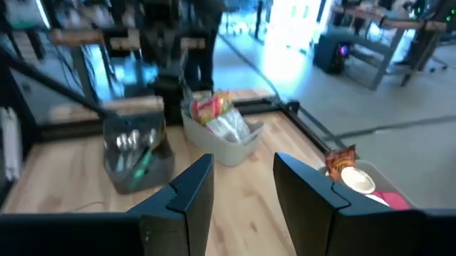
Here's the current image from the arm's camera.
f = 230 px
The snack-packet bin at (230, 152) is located 433 mm from the end effector's fingertips.
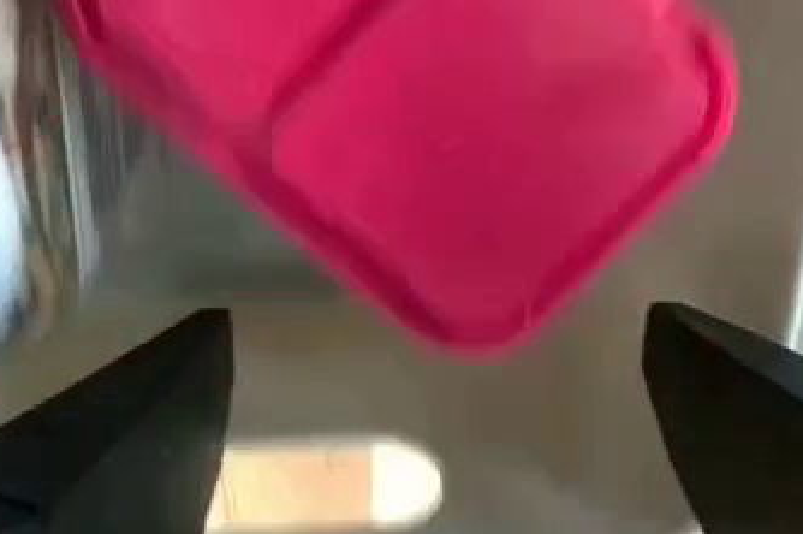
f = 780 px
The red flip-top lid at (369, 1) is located 53 mm from the end effector's fingertips.
